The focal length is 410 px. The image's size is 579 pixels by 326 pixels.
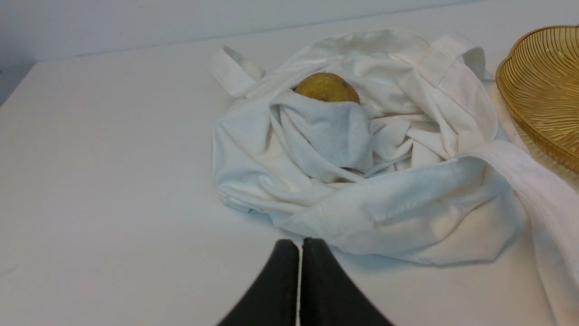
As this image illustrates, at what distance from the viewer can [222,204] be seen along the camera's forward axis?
32.4 centimetres

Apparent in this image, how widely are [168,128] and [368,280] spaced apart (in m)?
0.250

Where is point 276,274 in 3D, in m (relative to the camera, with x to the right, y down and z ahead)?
(-0.003, 0.024, 0.093)

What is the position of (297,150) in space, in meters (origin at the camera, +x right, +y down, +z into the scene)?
(0.004, -0.012, 0.271)

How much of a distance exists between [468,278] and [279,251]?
188mm

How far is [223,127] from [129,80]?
0.800 ft

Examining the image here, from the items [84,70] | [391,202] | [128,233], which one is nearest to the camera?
[391,202]

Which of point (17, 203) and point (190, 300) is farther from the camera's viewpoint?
point (17, 203)

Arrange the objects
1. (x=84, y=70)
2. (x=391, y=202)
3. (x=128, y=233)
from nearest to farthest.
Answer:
(x=391, y=202) → (x=128, y=233) → (x=84, y=70)

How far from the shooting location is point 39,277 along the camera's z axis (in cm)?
28.6

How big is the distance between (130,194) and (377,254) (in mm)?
207

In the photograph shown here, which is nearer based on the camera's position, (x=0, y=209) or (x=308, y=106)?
(x=308, y=106)

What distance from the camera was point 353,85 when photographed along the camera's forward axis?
302mm

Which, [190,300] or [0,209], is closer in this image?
[190,300]

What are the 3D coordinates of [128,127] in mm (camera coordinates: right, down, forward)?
(-164, -41, 414)

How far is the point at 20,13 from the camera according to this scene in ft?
1.659

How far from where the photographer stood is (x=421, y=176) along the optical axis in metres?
0.229

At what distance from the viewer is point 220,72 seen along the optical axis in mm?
337

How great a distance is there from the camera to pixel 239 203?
0.958 feet

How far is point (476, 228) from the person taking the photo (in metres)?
0.252

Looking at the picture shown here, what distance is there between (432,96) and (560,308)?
0.511ft

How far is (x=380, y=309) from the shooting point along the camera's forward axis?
0.802 ft

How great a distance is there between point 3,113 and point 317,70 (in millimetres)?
373
